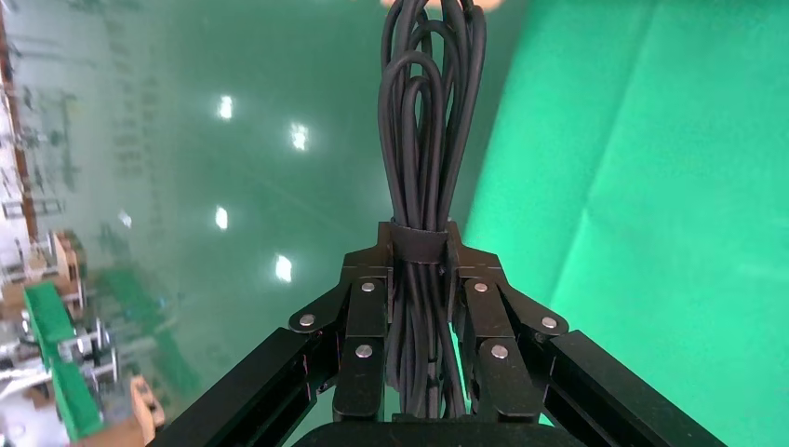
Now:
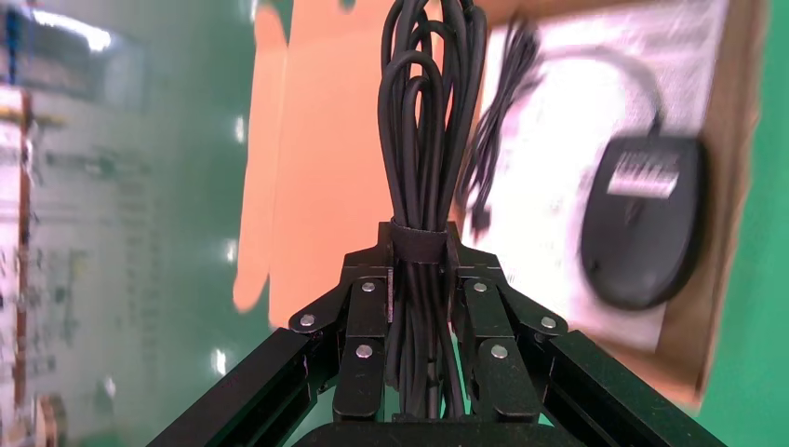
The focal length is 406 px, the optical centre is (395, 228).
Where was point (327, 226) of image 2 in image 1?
out of view
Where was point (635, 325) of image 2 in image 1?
out of view
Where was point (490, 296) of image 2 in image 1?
on the gripper
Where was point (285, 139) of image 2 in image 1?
out of view
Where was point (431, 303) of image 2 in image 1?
moved
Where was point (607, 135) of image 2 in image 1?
out of view
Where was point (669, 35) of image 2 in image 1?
out of view
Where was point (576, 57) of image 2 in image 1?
out of view
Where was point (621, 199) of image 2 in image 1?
out of view
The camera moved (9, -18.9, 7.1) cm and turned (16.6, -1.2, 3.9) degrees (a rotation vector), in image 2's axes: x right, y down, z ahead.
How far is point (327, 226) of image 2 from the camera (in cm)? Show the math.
Same point in image 1: out of view, so can't triangulate
Depth by eye ≈ 42.8 cm
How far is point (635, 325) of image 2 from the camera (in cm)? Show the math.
Same point in image 1: out of view, so can't triangulate
Depth by eye ≈ 24.5 cm
